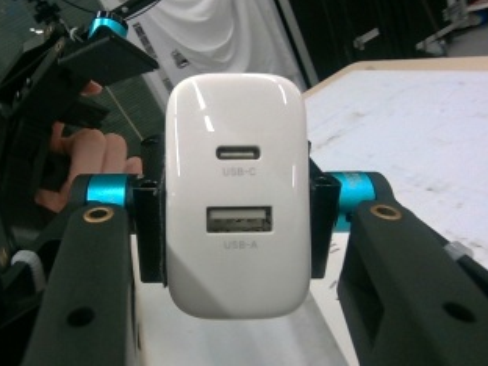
### Hey, how wide's the adapter at (238, 227)? Tell me briefly.
Close to 0.034 m.

### Could you estimate how far the adapter at (238, 227) is from the camera? Tell me briefly.
The camera is 0.082 m from the adapter at (238, 227).

### Tell me the actual length of the adapter at (238, 227). Tell me briefly.
Best guess, 0.060 m.

